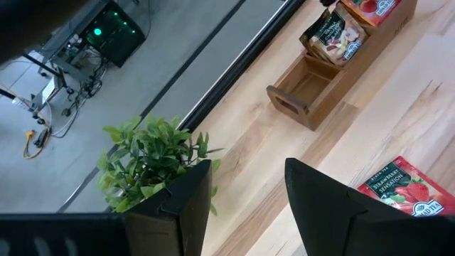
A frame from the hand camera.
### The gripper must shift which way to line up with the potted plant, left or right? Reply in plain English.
For alignment with the potted plant, the direction of travel is left.

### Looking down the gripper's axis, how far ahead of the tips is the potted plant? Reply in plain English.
The approach depth from the fingertips to the potted plant is about 172 millimeters.

